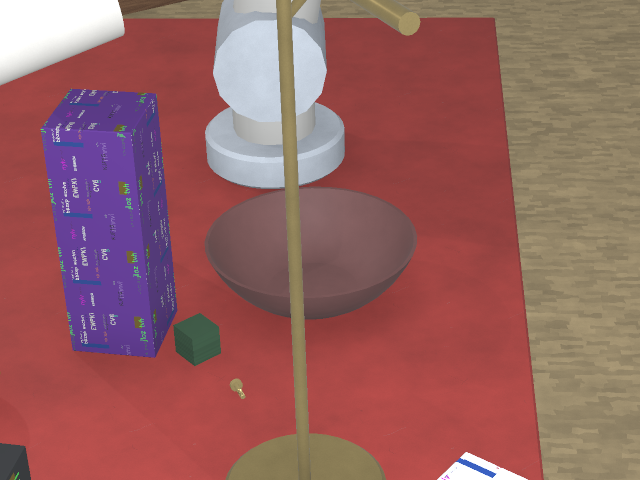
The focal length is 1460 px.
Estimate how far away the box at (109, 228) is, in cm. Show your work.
Physical size ≈ 21.6 cm
Edges: (96, 90), (122, 354)
Size in the image = √((122 - 96)² + (354 - 90)²) = 265 px
Distance from the camera = focal length × physical size / size in the image = 1460 × 21.6 / 265 = 119.0 cm
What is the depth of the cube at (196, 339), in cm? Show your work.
Physical size ≈ 3.9 cm
Edges: (176, 349), (218, 329)
Size in the image = √((218 - 176)² + (349 - 329)²) = 47 px
Distance from the camera = focal length × physical size / size in the image = 1460 × 3.9 / 47 = 121.1 cm
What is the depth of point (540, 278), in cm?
247.5
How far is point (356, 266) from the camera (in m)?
1.284
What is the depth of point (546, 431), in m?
2.129
